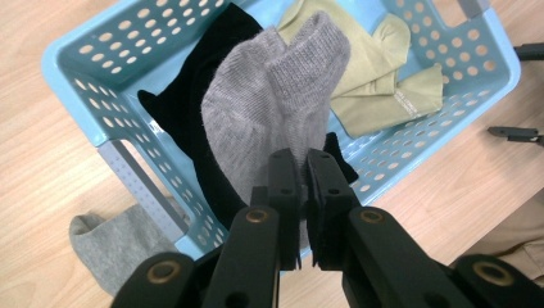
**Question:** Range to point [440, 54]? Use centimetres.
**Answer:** about 27.0 cm

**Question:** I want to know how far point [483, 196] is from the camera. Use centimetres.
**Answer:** about 32.4 cm

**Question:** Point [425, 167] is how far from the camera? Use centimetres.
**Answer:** about 30.9 cm

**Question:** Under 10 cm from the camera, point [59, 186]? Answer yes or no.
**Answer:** no

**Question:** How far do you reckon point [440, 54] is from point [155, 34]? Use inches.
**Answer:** about 10.3 in

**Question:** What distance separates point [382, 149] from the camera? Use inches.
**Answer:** about 10.4 in

